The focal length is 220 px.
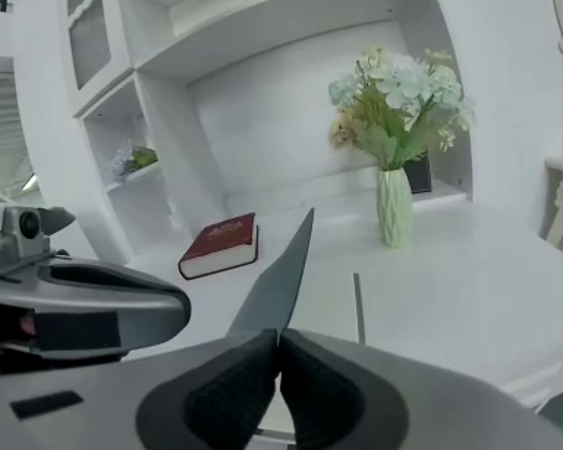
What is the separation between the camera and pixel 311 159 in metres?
0.68

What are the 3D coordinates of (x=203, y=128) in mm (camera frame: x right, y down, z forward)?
(-271, -336, 708)

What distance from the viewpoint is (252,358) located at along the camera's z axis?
8.2cm

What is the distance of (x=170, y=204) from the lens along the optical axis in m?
0.85

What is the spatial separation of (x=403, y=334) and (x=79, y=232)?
1.23 meters

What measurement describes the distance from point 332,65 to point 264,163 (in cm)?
36.8

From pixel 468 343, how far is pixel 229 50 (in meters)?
0.76

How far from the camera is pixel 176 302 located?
108mm

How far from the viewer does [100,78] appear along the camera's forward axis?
17.20 inches

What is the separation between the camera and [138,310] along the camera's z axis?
91mm

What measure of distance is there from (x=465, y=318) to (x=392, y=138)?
224 mm

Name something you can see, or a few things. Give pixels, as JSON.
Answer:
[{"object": "cover", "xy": [283, 274]}]

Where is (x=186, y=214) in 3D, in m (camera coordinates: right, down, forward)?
(-0.258, -0.028, 0.577)

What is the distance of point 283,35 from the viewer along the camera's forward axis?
0.50m

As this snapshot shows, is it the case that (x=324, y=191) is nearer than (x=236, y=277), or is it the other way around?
(x=236, y=277)

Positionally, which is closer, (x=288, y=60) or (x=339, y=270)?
(x=339, y=270)

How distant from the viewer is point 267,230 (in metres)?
0.58

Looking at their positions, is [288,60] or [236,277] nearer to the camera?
[236,277]
